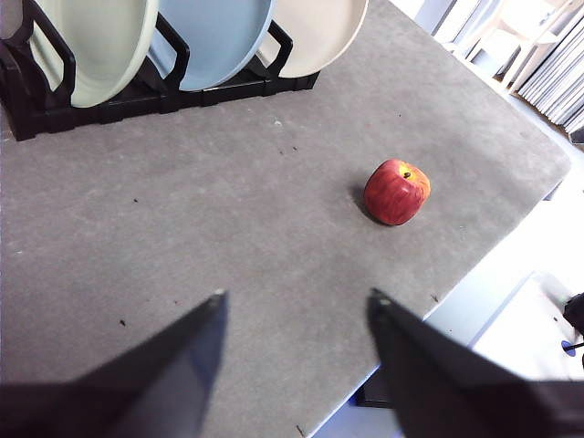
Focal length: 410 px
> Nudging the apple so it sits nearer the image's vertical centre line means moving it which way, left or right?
left
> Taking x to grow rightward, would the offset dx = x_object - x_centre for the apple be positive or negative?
positive
